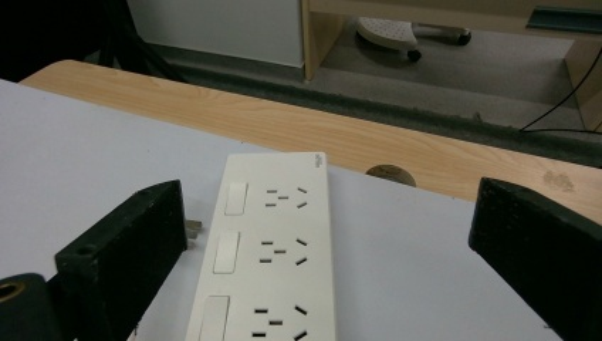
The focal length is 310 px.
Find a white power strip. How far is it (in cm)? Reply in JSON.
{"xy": [264, 300], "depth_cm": 18.3}
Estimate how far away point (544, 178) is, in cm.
29.2
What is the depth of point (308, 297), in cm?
18.3
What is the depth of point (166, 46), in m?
1.704
